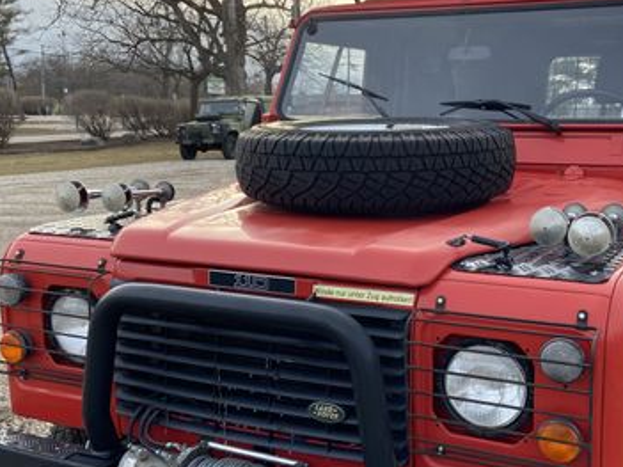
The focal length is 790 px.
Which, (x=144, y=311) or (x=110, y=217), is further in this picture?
(x=110, y=217)

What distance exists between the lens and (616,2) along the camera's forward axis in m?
3.27

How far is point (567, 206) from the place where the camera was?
2.57 m

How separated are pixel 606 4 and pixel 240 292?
6.87 feet

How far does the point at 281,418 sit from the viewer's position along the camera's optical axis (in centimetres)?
225

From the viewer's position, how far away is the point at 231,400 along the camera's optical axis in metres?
2.30

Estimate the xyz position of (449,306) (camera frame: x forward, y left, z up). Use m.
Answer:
(2.02, -0.36, -0.19)

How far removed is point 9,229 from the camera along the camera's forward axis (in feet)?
38.1

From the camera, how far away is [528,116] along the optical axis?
3.28 m

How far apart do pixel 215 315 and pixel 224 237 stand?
0.33m

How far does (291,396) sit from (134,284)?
0.54 metres

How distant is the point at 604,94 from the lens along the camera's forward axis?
127 inches

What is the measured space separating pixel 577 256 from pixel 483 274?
305 millimetres

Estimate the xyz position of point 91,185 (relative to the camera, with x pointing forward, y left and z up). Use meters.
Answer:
(17.50, 4.66, 1.01)

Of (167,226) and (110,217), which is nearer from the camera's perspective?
(167,226)

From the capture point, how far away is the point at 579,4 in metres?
3.34

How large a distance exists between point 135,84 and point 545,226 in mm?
47476

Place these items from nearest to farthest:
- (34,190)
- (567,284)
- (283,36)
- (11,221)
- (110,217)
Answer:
(567,284) < (110,217) < (11,221) < (34,190) < (283,36)

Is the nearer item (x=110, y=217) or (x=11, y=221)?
(x=110, y=217)

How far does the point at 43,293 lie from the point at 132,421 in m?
0.62

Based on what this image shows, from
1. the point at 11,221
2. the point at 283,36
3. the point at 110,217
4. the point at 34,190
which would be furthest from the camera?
the point at 283,36

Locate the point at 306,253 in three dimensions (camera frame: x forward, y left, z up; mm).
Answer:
(2214, 13, -55)

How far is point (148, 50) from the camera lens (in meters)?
29.9
